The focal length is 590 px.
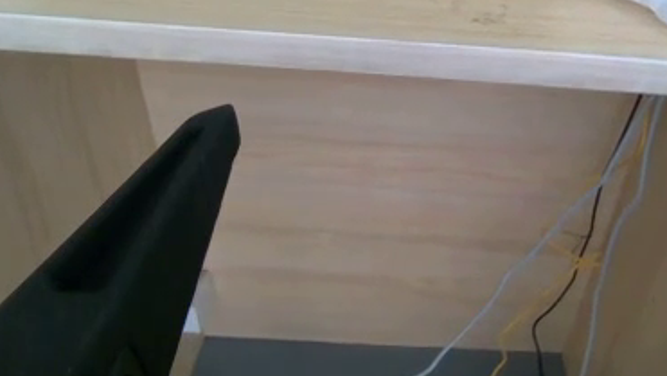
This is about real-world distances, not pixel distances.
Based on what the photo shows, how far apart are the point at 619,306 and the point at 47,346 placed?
91.3 cm

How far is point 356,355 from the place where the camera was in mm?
1116

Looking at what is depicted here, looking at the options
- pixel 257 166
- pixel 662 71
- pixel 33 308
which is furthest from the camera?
pixel 257 166

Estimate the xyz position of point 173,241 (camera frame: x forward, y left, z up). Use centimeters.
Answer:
(10.2, 2.6, -0.9)

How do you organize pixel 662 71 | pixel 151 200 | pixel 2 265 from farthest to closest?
pixel 2 265 → pixel 662 71 → pixel 151 200

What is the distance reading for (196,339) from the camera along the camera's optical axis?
1.16m

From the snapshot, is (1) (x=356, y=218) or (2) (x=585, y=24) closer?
(2) (x=585, y=24)

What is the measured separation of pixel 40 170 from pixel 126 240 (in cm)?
62.9

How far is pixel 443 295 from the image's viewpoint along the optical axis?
104.0cm

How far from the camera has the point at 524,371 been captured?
41.97 inches

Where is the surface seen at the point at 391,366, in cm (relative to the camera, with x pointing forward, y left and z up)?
(109.8, -10.8, -33.1)

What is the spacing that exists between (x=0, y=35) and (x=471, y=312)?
0.91 meters

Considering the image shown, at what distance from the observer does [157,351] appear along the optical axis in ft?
0.32

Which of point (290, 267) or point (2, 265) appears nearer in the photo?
point (2, 265)

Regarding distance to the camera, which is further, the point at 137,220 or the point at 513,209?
the point at 513,209

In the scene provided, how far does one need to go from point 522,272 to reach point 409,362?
28.5 centimetres

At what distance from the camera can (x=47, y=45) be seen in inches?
12.39

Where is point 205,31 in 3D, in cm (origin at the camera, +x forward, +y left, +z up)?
(29.7, 6.3, 7.8)

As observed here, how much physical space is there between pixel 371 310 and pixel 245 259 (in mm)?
247

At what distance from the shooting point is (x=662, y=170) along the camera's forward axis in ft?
2.30

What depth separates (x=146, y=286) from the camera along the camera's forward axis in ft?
0.30

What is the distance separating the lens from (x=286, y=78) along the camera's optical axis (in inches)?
31.44

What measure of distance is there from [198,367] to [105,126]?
0.55 meters
